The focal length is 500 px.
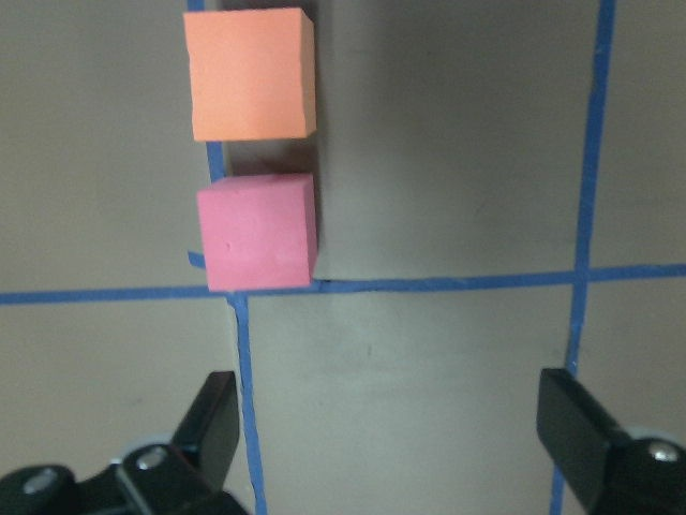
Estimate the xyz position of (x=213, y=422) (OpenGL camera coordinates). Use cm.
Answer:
(-3.3, -4.0, -12.0)

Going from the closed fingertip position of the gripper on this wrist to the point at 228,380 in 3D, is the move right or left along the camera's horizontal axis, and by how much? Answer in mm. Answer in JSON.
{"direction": "left", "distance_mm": 45}

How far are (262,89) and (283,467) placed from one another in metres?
0.29

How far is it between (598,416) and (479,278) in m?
0.23

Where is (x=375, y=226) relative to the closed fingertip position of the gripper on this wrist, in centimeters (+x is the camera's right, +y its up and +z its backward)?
(0.4, 5.8, -17.3)

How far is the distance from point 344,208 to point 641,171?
0.19 meters

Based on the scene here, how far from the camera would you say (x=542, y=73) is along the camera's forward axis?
299 mm

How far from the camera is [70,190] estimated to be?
329 mm

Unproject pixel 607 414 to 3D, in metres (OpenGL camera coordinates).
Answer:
(0.059, -0.037, -0.116)

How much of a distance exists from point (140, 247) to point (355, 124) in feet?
0.55

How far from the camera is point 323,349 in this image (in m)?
0.36

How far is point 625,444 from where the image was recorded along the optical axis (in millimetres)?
106

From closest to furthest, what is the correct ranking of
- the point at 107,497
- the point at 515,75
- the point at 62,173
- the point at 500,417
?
1. the point at 107,497
2. the point at 515,75
3. the point at 62,173
4. the point at 500,417

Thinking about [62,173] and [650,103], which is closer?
[650,103]

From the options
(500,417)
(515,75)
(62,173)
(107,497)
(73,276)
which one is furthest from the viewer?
(500,417)

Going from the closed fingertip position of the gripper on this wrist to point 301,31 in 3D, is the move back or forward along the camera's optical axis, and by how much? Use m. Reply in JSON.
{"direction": "forward", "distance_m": 0.091}

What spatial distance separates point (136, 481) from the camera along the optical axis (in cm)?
9.2

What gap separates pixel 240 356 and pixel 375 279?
11.5 cm

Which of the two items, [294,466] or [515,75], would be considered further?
[294,466]

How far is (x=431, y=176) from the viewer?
32.1cm

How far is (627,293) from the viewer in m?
0.34

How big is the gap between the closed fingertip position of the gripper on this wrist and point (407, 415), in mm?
236

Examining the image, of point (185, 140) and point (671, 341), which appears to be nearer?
point (185, 140)

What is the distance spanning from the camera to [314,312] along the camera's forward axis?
0.35 m

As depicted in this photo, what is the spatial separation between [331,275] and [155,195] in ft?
0.42

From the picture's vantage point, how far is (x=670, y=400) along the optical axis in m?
0.37

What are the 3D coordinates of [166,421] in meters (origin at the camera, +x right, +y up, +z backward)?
(-0.142, -0.127, -0.385)
